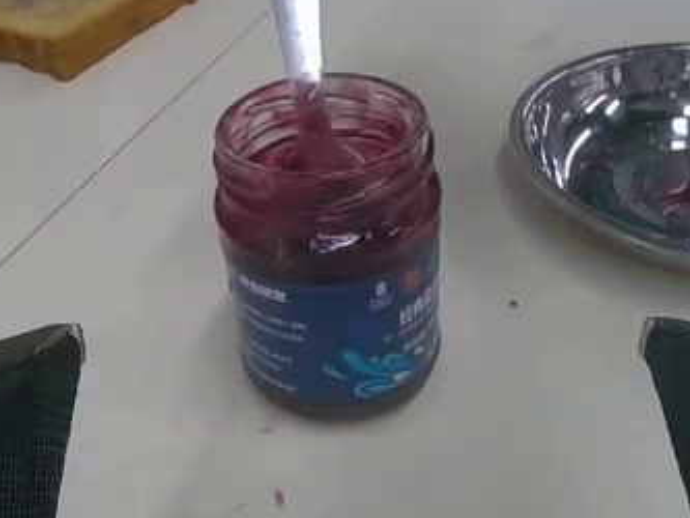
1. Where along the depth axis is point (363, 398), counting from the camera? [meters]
~0.216 m
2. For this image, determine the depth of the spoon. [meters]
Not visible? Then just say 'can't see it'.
~0.198 m
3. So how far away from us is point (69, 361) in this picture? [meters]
~0.094 m
